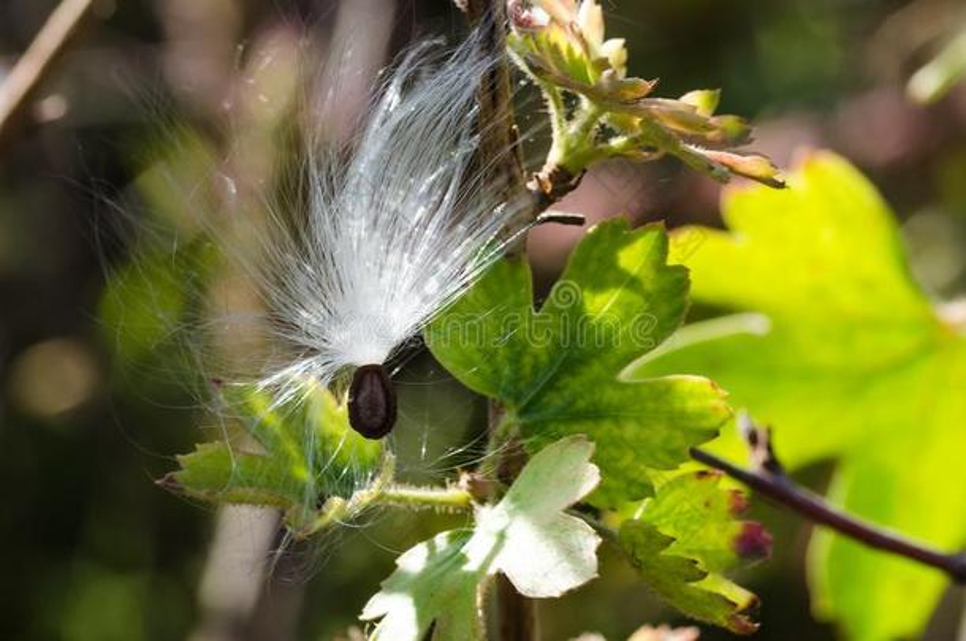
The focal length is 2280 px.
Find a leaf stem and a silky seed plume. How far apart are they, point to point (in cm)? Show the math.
Leaf stem: pixel (428, 497), depth: about 20.1 cm
Silky seed plume: pixel (390, 230), depth: about 21.4 cm
Difference in the image plane: about 2.4 cm
Depth difference = 21.4 - 20.1 = 1.3 cm
Total distance = sqrt(difference in the image plane^2 + depth difference^2) = sqrt(2.4^2 + 1.3^2) = 2.7 cm
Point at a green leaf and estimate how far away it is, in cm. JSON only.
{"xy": [585, 356], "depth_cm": 20.9}
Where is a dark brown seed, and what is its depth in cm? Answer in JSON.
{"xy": [371, 402], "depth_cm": 19.4}
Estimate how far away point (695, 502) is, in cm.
21.5
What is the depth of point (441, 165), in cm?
20.8
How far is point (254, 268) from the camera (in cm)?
21.5
